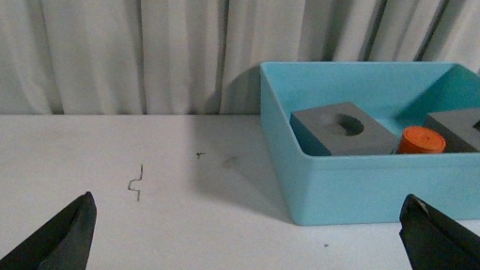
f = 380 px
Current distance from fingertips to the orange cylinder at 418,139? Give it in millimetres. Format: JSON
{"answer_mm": 400}
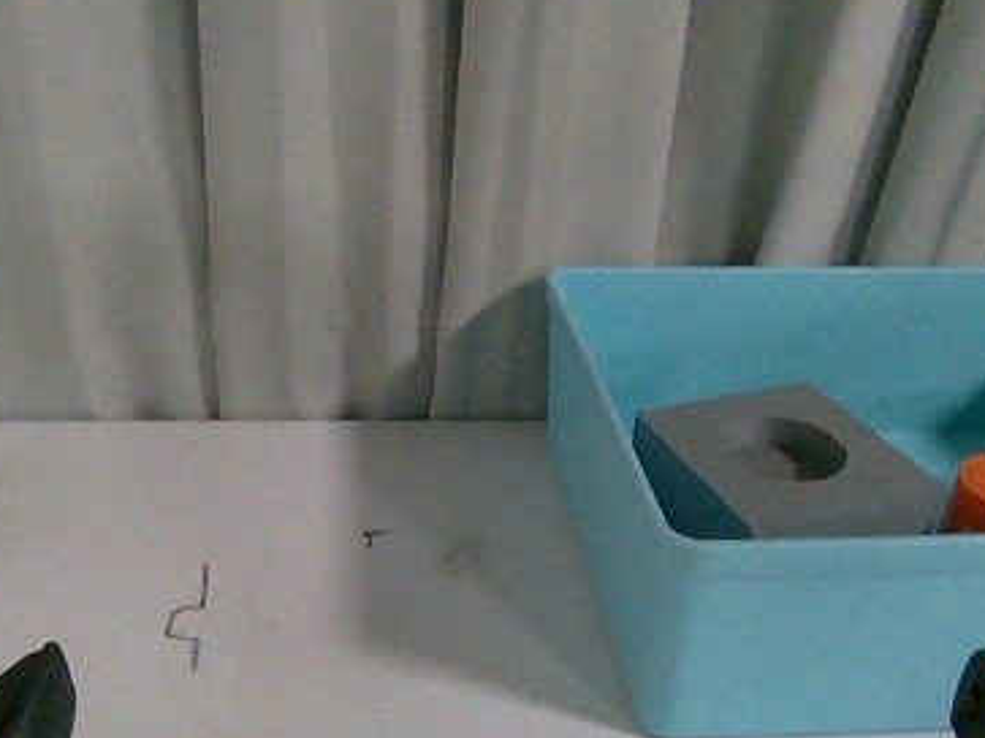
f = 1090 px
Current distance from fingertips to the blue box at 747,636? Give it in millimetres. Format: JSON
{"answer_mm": 310}
